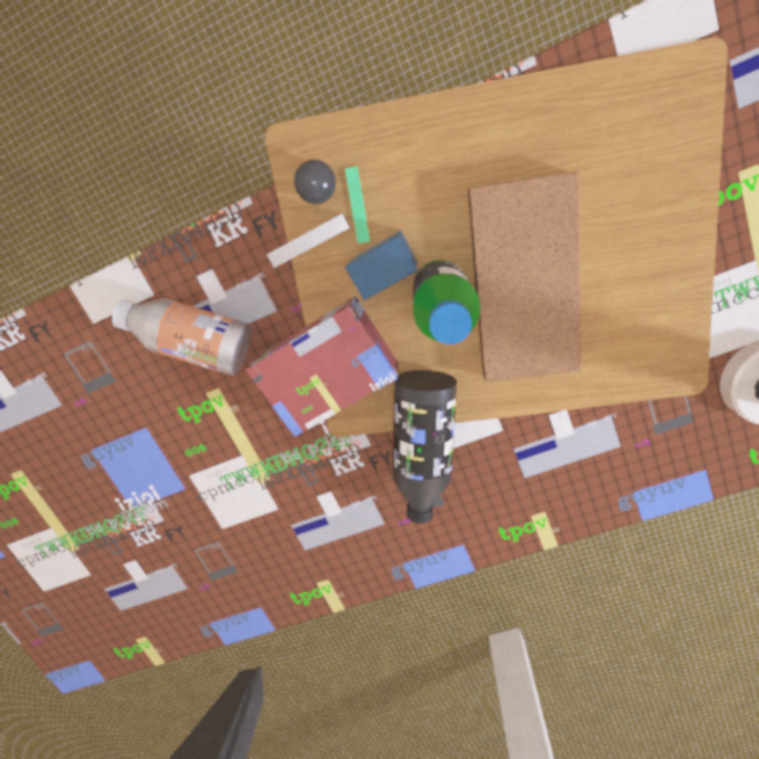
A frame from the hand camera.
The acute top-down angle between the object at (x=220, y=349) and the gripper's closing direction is 19°.
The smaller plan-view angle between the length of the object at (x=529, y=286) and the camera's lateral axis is 82°.
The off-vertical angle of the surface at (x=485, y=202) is 90°.
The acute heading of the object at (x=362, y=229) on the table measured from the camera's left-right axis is 81°.
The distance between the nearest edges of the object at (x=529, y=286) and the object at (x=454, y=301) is 0.9cm.
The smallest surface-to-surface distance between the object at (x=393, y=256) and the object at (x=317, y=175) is 5.8cm.
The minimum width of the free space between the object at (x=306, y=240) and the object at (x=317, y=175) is 1.9cm.
